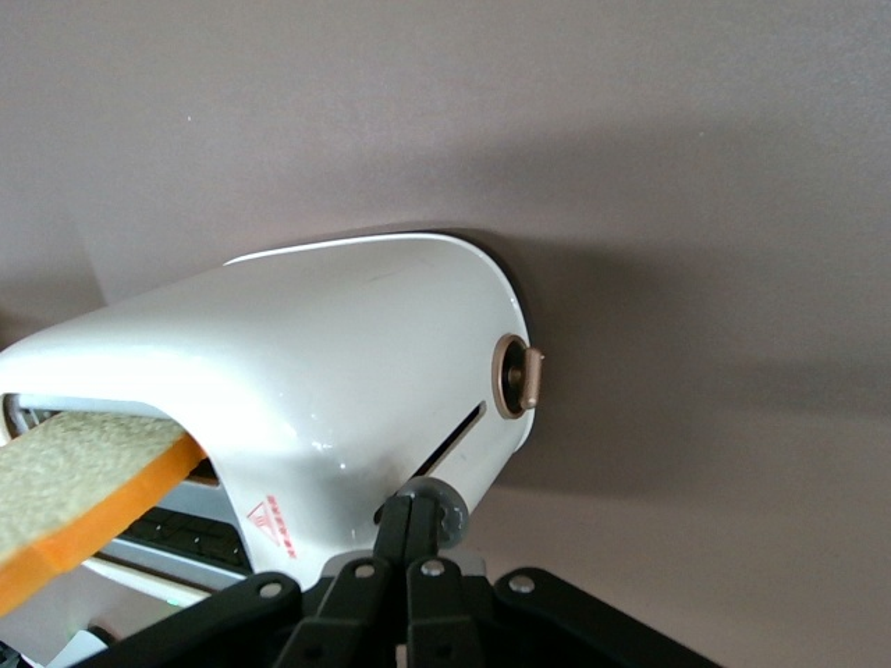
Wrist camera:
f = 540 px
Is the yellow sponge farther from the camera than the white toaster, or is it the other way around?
The yellow sponge is more distant.

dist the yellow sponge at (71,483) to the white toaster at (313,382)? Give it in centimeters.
Looks like 10.8 cm.

